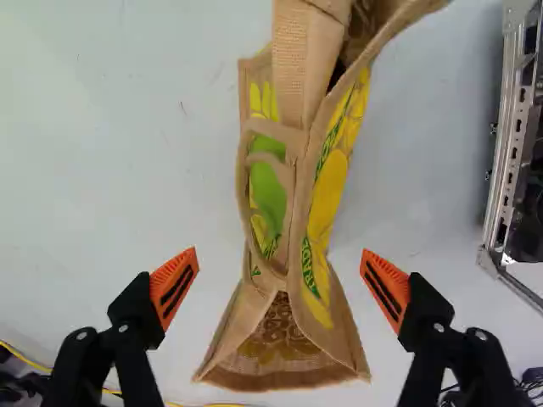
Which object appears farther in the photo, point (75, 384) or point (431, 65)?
point (431, 65)

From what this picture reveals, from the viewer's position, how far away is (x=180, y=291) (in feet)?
0.485

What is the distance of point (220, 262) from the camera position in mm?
547

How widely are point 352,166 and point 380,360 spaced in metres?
0.771

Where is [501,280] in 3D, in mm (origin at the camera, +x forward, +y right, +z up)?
(438, 497, -151)

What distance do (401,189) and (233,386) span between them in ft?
1.569

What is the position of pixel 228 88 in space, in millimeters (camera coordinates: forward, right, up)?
(377, -95, 233)

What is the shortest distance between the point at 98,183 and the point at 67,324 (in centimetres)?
56.9

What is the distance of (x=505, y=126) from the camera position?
1.150 feet

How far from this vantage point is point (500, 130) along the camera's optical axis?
362mm

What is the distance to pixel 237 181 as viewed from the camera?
1.351 feet

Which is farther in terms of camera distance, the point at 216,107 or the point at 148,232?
the point at 148,232

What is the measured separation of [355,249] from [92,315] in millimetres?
823

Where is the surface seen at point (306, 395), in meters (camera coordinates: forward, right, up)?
(0.854, 0.117, -0.782)

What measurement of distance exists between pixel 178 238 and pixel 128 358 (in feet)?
1.511

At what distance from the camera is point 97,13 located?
31.4 centimetres

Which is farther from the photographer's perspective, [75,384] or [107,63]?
[107,63]

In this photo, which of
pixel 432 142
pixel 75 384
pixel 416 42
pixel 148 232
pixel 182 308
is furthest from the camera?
pixel 182 308

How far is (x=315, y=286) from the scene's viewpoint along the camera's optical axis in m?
0.278

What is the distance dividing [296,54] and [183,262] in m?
0.165

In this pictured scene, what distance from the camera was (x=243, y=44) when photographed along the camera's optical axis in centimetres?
34.5

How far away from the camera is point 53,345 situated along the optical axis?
0.697 meters

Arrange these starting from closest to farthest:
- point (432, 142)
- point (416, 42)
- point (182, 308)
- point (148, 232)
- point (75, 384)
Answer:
point (75, 384)
point (416, 42)
point (432, 142)
point (148, 232)
point (182, 308)
